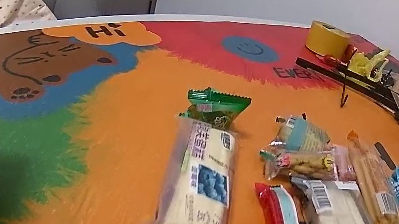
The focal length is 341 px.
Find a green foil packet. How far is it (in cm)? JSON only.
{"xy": [215, 105], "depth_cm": 28.8}
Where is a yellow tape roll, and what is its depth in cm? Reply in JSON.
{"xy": [328, 37], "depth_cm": 53.8}
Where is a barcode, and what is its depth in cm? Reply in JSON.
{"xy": [320, 197], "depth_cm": 24.7}
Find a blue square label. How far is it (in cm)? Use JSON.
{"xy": [199, 189], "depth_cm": 22.7}
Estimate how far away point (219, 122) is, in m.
0.296
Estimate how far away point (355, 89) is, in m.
0.482
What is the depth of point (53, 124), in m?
0.289
